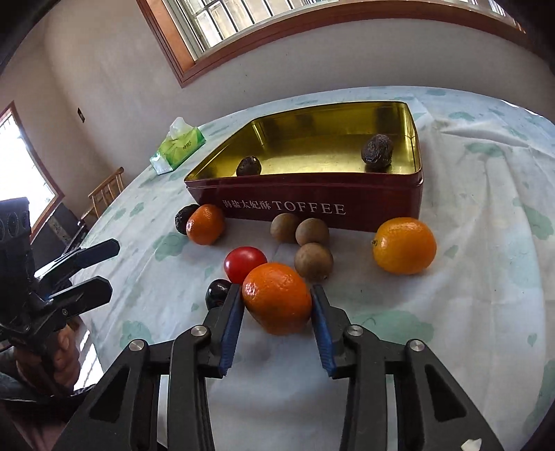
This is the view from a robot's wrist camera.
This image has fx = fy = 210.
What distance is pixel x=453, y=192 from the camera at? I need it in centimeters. ~13.8 cm.
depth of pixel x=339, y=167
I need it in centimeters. ~22.1 cm.
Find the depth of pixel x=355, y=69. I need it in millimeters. ~480 mm.
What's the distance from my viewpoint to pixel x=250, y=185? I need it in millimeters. ~172 mm.
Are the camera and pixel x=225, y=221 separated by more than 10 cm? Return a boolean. True
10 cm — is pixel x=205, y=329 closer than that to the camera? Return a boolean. True
